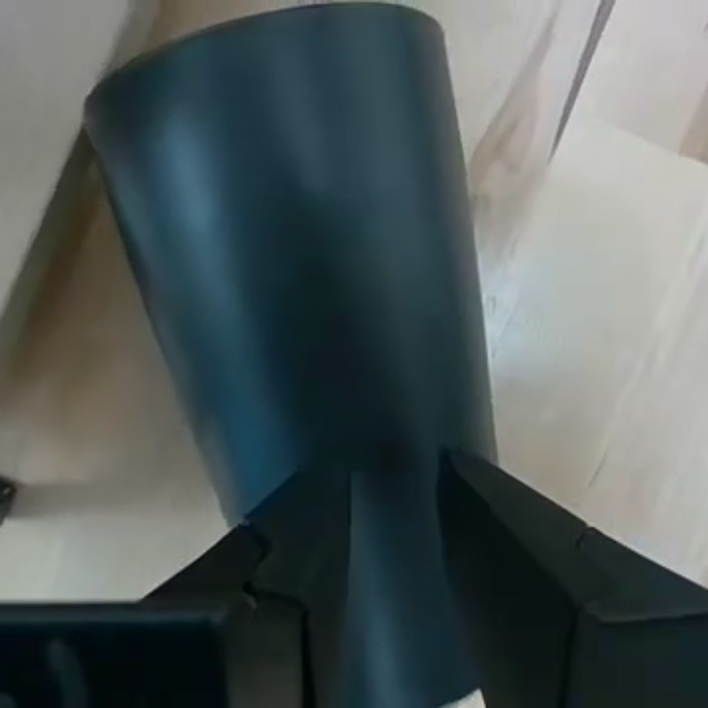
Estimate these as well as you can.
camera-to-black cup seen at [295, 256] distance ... 10.1 centimetres
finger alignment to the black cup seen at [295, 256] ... left 1.7 centimetres, up 3.6 centimetres
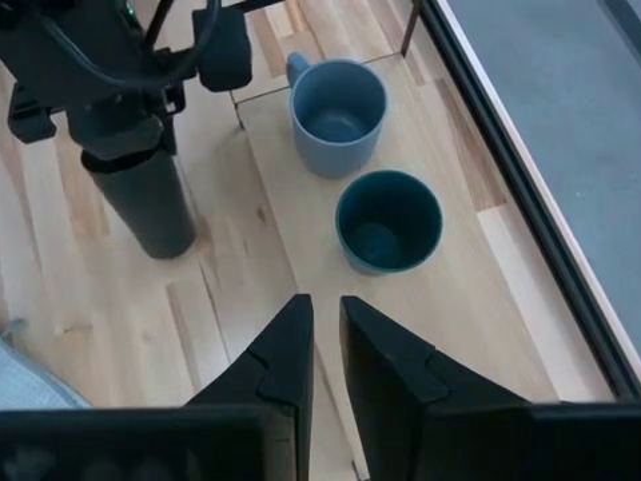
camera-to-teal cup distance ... 42.8 centimetres
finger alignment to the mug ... right 3.6 centimetres, up 1.1 centimetres
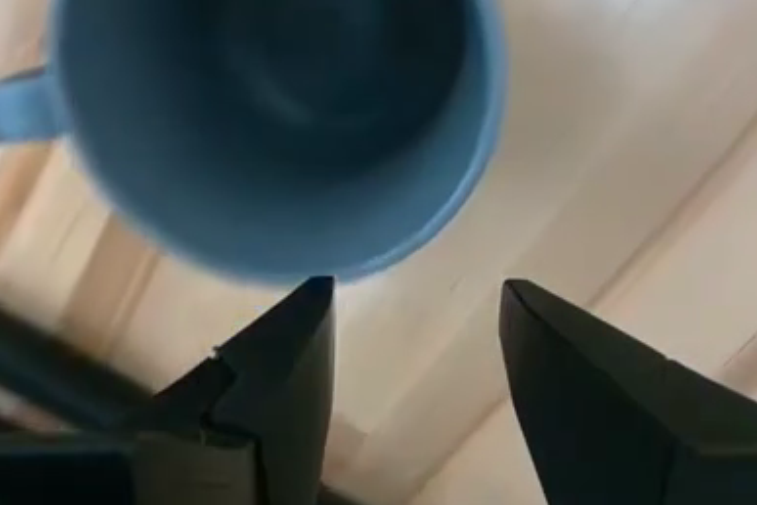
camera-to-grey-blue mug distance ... 19.4 centimetres
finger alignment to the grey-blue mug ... left 3.5 centimetres, up 3.0 centimetres
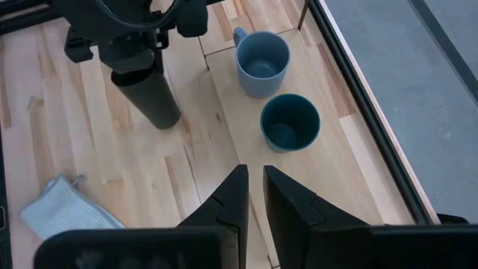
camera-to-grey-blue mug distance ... 46.8 centimetres
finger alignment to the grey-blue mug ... right 3.7 centimetres, up 1.6 centimetres
